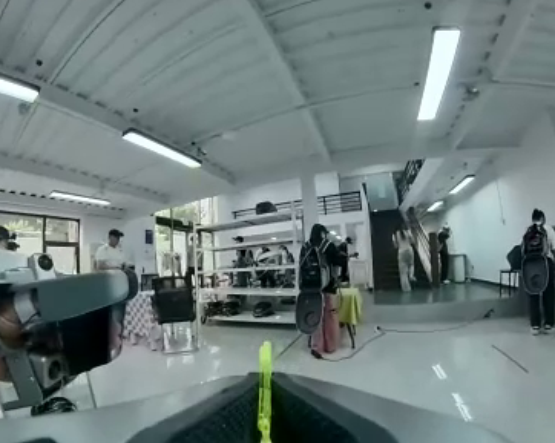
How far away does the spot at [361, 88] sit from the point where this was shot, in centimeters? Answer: 247.9 cm
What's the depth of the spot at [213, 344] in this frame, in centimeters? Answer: 294.0 cm
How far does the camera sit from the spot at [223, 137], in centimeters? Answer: 324.3 cm
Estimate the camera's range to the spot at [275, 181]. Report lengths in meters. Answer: 4.416 m
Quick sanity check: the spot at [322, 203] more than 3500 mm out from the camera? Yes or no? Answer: yes
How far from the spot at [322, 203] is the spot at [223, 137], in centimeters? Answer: 588.3 cm
